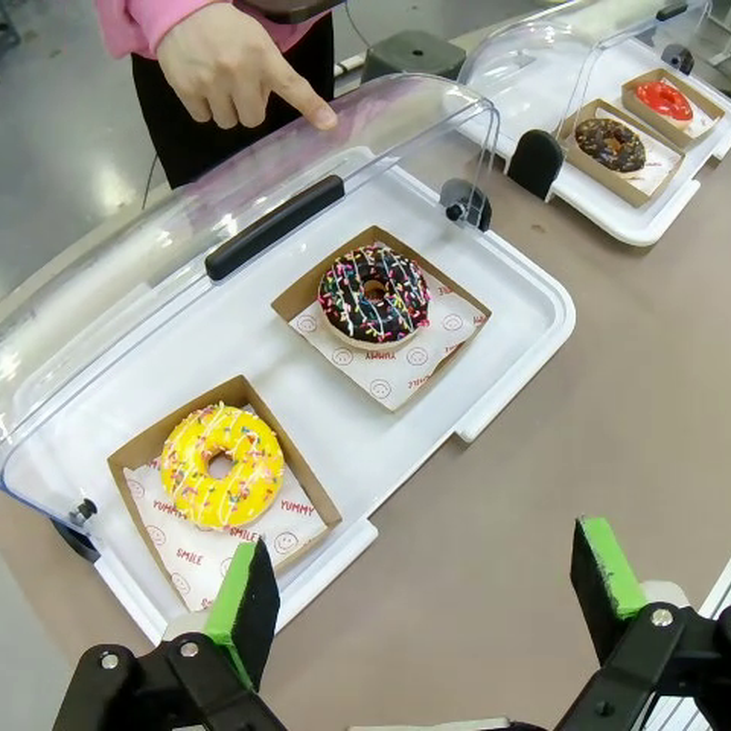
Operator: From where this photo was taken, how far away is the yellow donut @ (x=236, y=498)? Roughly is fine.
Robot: The yellow donut @ (x=236, y=498) sits 37 cm from the camera.
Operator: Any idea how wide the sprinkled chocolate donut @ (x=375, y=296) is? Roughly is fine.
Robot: The width across the sprinkled chocolate donut @ (x=375, y=296) works out to 9 cm.
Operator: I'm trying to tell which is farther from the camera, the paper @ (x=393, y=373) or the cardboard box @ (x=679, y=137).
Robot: Between the cardboard box @ (x=679, y=137) and the paper @ (x=393, y=373), the one that lies farther from the camera is the cardboard box.
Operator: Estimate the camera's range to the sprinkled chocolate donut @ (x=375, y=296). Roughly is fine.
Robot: The distance between the lens and the sprinkled chocolate donut @ (x=375, y=296) is 46 cm.
